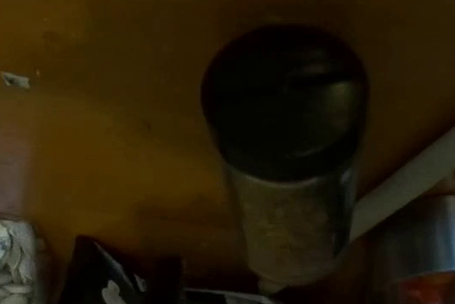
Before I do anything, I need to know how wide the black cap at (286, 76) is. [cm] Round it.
Looks like 4 centimeters.
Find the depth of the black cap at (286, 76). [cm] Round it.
Estimated at 16 centimeters.
